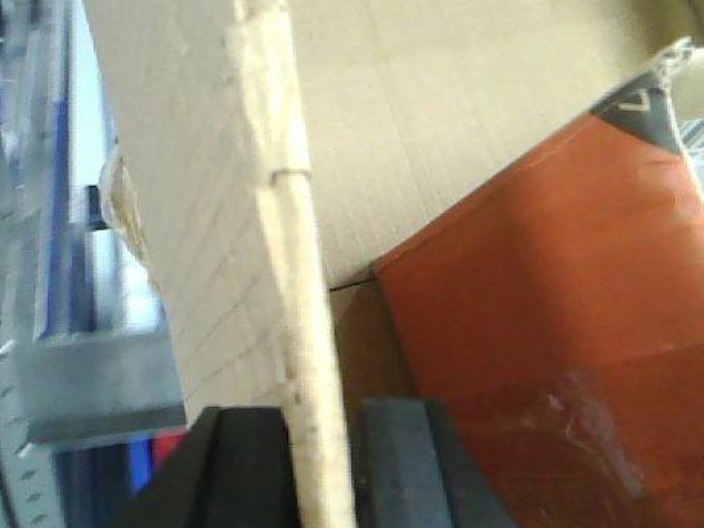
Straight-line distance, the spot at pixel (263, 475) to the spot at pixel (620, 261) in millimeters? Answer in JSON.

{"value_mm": 120}

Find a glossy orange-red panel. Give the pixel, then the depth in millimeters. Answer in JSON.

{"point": [574, 359], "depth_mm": 201}

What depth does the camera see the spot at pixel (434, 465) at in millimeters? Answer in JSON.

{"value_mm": 90}

